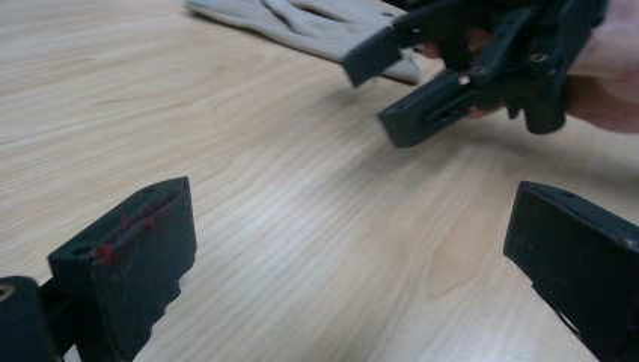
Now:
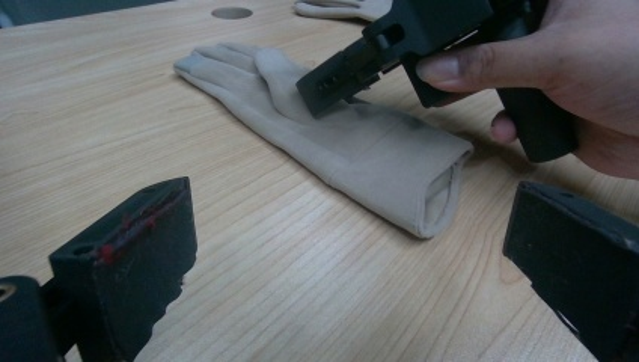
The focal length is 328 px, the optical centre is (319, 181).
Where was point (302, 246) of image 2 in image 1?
[238, 263]
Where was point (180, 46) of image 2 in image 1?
[114, 27]
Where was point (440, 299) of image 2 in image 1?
[373, 315]
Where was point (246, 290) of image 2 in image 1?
[176, 313]
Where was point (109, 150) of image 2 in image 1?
[21, 149]
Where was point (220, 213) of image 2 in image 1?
hidden
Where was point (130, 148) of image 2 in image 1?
[48, 148]
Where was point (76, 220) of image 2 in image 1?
out of view
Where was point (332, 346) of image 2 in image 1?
out of view
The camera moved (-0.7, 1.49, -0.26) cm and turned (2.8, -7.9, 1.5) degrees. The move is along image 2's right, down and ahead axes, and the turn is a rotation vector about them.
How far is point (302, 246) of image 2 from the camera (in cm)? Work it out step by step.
Same point in image 1: (238, 263)
Lens distortion: small
Without the rotation = (238, 263) rotated by (-2.8, 7.9, -1.5) degrees = (286, 280)
Disparity in y = 280 − 246 = 34 px
Pixels from centre = 280 − 181 = 99 px
Depth = (focal length × move down − pixels from centre × move ahead) / disparity = (328 × 1.49 − 99 × (-0.26)) / 34 = (488.72 − (-25.74)) / 34 = 514.46 / 34 = 15.1 cm
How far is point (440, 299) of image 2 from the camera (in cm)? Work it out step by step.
Same point in image 1: (373, 315)
Lens distortion: small
Without the rotation = (373, 315) rotated by (-2.8, 7.9, -1.5) degrees = (427, 337)
Disparity in y = 337 − 299 = 38 px
Pixels from centre = 337 − 181 = 156 px
Depth = (focal length × move down − pixels from centre × move ahead) / disparity = (328 × 1.49 − 156 × (-0.26)) / 38 = (488.72 − (-40.56)) / 38 = 529.28 / 38 = 13.9 cm
